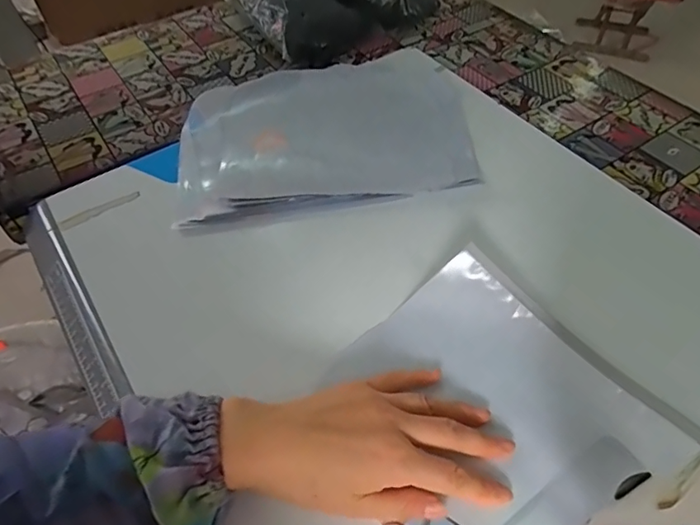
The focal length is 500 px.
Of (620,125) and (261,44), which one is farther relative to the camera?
(261,44)

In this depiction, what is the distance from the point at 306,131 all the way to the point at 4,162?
33.7cm

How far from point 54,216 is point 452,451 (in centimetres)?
44.3

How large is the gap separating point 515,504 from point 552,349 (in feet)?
0.41

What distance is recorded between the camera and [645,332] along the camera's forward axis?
39.8 cm

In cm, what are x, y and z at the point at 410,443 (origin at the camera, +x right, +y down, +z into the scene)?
(4.0, 11.8, 32.4)

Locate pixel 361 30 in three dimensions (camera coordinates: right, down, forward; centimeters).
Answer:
(1.5, -32.0, 68.7)

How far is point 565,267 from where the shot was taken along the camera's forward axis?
1.434 ft

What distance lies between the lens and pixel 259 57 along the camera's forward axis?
0.68 meters

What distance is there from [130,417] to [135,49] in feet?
1.91

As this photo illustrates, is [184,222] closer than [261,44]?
Yes

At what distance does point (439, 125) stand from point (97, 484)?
1.508 ft

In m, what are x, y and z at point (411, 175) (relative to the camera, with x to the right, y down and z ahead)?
(0.064, -0.090, 0.515)

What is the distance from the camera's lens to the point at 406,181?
0.51 m

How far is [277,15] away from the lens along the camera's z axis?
66.7 cm

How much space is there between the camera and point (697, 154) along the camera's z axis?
1.808ft

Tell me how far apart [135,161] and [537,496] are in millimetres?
503

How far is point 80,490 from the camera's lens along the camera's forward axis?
0.962 ft

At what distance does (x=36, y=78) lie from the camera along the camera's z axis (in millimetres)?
656

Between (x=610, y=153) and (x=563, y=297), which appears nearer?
(x=563, y=297)

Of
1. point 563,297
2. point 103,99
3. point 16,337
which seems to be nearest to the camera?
point 563,297

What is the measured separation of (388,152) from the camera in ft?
1.74

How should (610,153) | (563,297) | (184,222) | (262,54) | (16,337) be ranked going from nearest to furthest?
(563,297), (184,222), (610,153), (262,54), (16,337)
